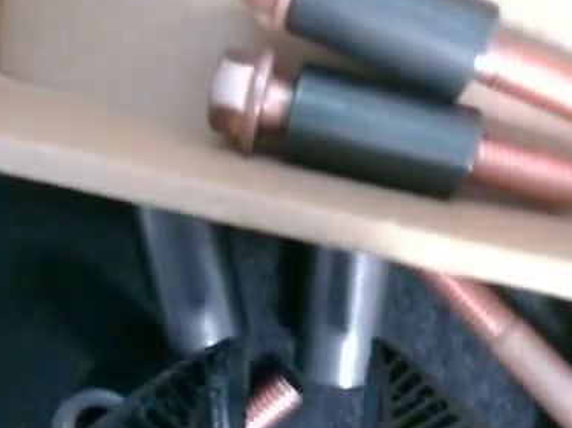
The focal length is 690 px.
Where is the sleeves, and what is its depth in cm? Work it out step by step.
Position in the image: (340, 300)
Endpoints: (304, 314), (377, 324)
Span in pixels = √((377 − 304)² + (324 − 314)²) = 74 px
True span ≈ 1.5 cm
Depth = focal length × true span ÷ span in pixels = 690 × 1.5 ÷ 74 = 14.0 cm
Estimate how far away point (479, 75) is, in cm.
13.2
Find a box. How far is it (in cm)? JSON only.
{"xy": [97, 149], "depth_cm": 11.3}
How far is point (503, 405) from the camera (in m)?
0.162
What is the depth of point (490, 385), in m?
0.161
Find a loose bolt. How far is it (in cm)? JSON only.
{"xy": [265, 408], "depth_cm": 15.6}
